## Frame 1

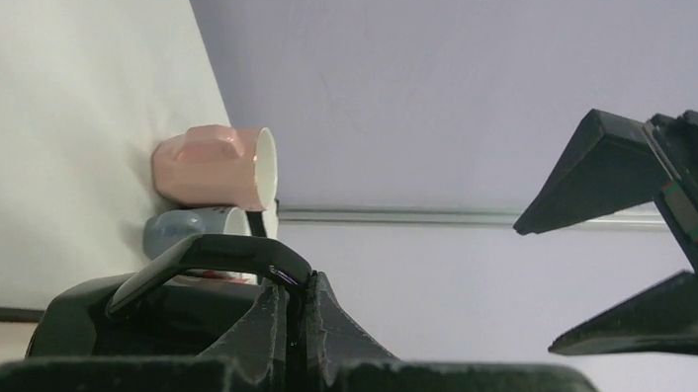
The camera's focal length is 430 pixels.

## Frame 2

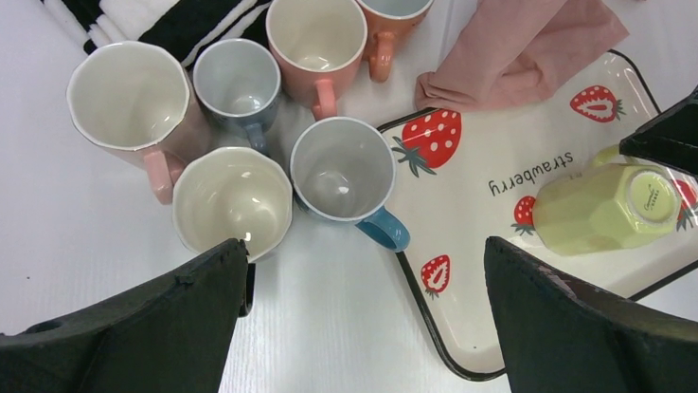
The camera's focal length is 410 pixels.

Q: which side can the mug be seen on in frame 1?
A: Left.
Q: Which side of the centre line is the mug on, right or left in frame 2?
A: Right.
